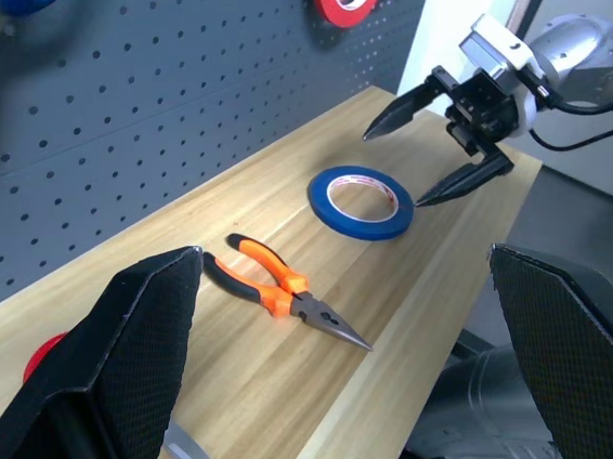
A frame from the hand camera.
Tell me the distance between the camera and pixel <603, 97>.
About 34.7 cm from the camera.
What's the z-distance of the blue tape located at <361, 201> from the camera?
47.8 cm from the camera.
Estimate the true distance between pixel <15, 355> and the blue tape located at <361, 201>.
34.2 cm
